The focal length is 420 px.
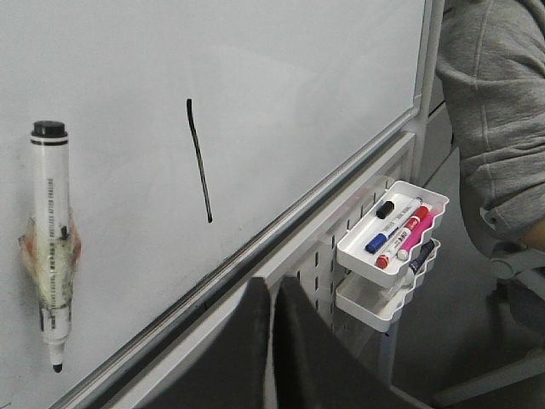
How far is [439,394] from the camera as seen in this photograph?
3.358ft

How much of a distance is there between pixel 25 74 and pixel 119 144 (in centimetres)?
6.1

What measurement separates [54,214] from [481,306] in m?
1.399

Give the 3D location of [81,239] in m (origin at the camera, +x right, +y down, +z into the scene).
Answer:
(-0.109, 0.030, 0.240)

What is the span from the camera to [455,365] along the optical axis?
45.45 inches

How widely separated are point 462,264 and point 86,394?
4.712ft

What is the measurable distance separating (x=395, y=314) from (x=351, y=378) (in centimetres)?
55.1

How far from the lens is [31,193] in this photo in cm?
21.2

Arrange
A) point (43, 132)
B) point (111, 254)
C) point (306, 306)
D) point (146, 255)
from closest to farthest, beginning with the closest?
1. point (306, 306)
2. point (43, 132)
3. point (111, 254)
4. point (146, 255)

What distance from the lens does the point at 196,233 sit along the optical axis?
1.036ft

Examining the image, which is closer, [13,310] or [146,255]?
[13,310]

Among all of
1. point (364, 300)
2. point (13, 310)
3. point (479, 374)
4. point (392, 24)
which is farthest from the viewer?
point (479, 374)

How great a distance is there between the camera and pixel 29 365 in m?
0.237

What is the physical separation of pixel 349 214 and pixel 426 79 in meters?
0.228

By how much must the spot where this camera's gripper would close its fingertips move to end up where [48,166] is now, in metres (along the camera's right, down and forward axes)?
(-0.101, -0.042, 0.075)

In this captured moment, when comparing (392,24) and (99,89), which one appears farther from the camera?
(392,24)

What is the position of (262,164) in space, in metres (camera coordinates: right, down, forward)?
(-0.009, -0.019, 0.358)

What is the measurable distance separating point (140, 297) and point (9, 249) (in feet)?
0.323

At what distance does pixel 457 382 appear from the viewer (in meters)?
1.115

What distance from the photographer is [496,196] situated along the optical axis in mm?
597

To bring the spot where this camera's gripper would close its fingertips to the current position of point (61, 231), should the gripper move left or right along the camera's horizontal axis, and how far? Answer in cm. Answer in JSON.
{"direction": "left", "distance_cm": 10.0}

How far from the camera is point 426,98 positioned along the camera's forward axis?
623mm

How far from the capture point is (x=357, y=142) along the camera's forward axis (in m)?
0.500

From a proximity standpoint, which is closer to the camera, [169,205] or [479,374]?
[169,205]

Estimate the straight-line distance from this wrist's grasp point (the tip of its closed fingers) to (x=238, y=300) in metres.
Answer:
0.280

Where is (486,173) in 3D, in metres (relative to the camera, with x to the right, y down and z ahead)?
(0.302, -0.020, 0.599)

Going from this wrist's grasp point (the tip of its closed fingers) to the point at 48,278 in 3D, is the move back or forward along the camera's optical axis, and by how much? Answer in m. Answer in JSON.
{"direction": "forward", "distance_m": 0.089}
